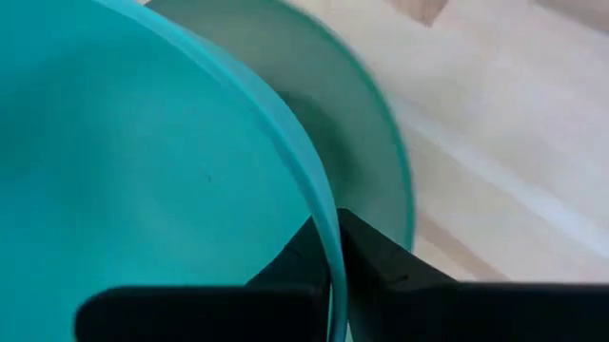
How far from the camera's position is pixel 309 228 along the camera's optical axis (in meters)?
0.086

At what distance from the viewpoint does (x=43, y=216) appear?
0.423ft

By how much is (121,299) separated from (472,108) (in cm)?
16.0

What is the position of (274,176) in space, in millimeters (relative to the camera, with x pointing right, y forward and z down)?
(-11, 115, 2)

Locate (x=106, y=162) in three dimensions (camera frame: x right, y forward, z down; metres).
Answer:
(-0.083, 0.128, -0.004)

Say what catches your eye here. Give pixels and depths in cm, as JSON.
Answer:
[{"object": "duller green bowl", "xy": [375, 162], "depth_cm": 16.8}]

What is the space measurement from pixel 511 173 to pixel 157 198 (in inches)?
6.45

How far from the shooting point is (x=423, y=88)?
0.155 meters

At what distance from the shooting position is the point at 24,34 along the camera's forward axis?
0.343 feet

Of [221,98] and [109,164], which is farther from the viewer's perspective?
[109,164]

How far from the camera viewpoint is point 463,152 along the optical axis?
0.503ft

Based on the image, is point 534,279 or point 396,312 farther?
point 534,279

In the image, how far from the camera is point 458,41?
14.5cm

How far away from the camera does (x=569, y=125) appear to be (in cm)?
13.4

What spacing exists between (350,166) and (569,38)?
0.110 m

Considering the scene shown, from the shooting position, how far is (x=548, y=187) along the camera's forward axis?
14.2 centimetres

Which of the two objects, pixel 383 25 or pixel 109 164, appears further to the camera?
pixel 383 25
